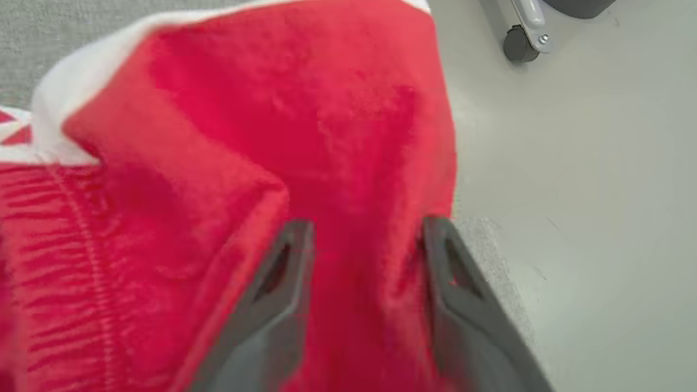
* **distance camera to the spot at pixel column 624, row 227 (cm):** 75.5
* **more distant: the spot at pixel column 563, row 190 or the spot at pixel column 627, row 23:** spot at pixel column 627, row 23
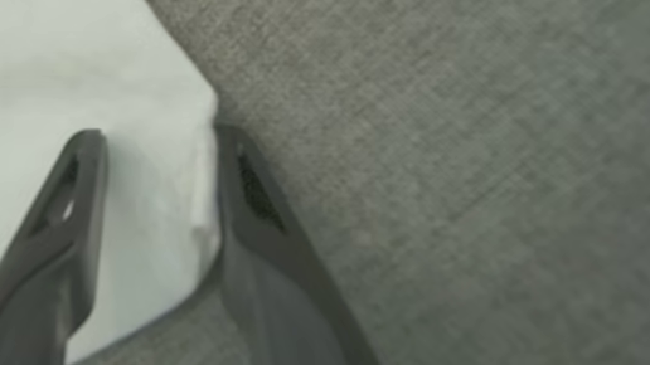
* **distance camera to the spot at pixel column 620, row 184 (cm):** 8.7
